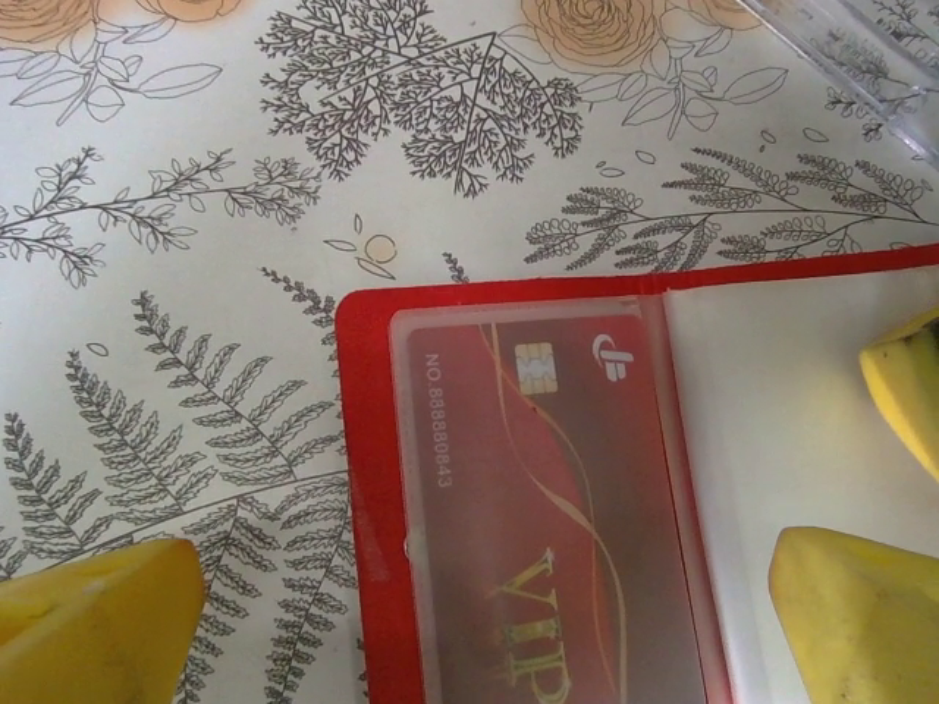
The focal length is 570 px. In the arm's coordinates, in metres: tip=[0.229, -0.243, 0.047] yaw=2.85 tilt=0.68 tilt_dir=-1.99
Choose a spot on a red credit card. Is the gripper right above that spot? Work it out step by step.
Red credit card: at (546, 550)
Spot straight below the gripper: (469, 543)
Offset right in the picture ~ 0.017 m
Offset up in the picture ~ -0.002 m
Picture right, in the arm's axes = (cos(yaw), sin(yaw)) = (cos(2.85), sin(2.85)) = (-0.958, 0.287)
Picture up, in the arm's axes = (-sin(yaw), cos(yaw)) = (-0.287, -0.958)
Move = offset right * picture right + offset up * picture up = 0.017 * (-0.958, 0.287) + (-0.002) * (-0.287, -0.958) = (-0.016, 0.007) m
Target = tip + move = (0.229, -0.243) + (-0.016, 0.007) = (0.213, -0.236) m
Distance to move = sqrt((-0.016)**2 + 0.007**2) = 0.017 m
Lined up (within 0.02 m)? 0.017 < 0.02, so yes
